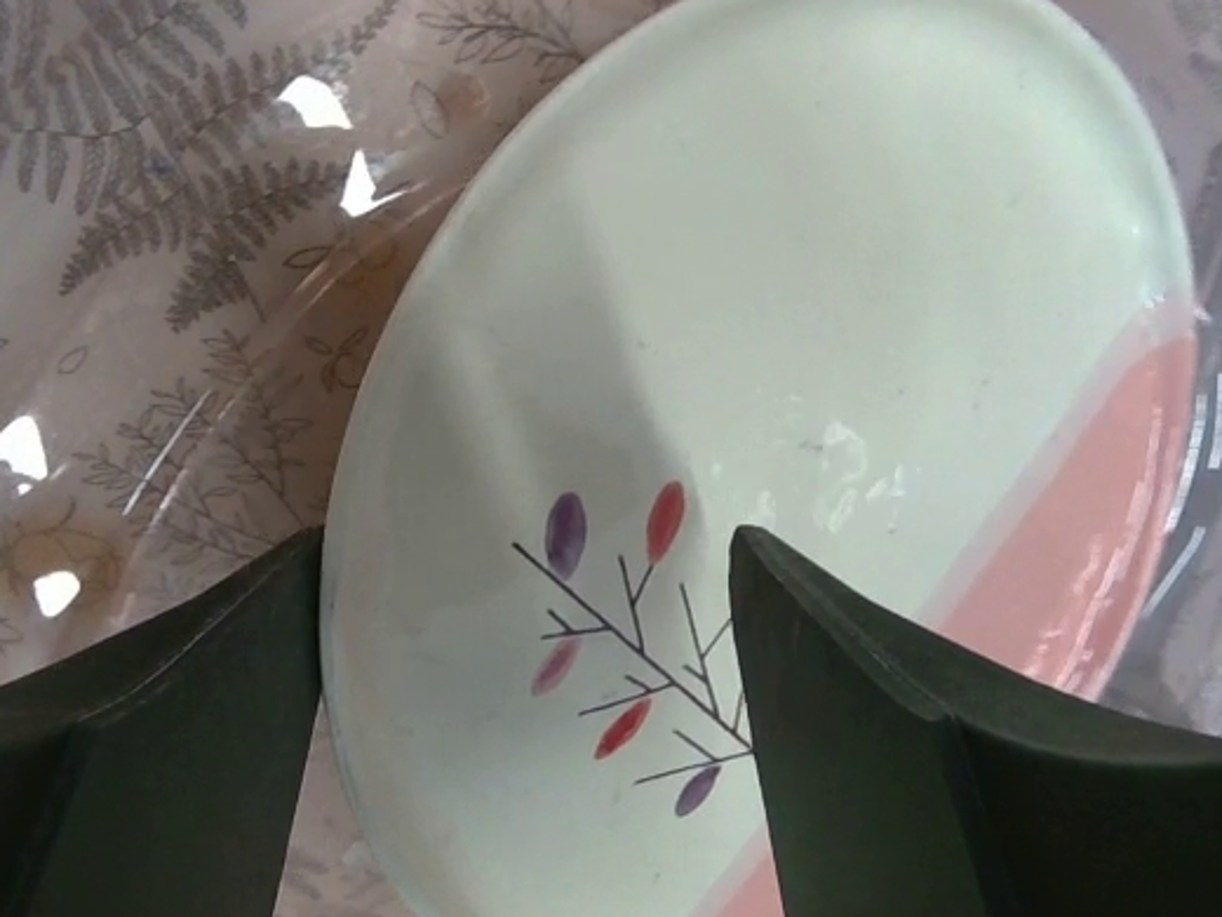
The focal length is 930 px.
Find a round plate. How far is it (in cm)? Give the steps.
Location: (826, 269)
Endpoints: (362, 822), (1136, 101)
Span in pixels = sqrt((1136 - 362)**2 + (822 - 101)**2) = 1058 px
Physical span ~ 22.1 cm
Distance from the camera = focal length * physical span / span in pixels = 930 * 22.1 / 1058 = 19.4 cm
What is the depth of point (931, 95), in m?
0.18
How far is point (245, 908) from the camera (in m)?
0.10
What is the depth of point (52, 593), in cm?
17.3
